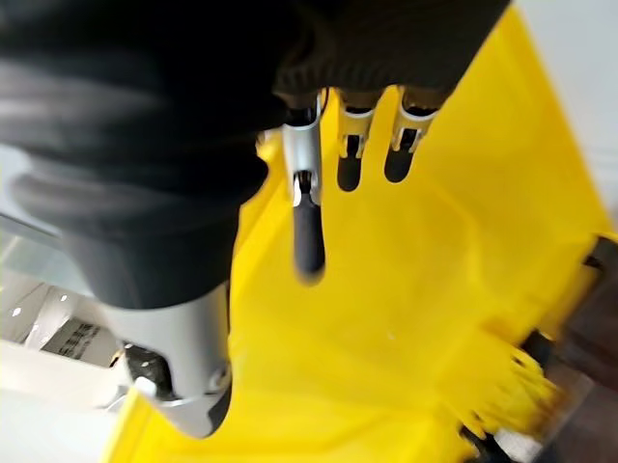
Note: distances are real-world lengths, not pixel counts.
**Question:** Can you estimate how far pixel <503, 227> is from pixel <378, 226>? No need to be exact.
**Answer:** 13 centimetres.

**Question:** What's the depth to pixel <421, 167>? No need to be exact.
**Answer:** 21 centimetres.

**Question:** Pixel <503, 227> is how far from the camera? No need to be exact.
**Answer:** 26 centimetres.

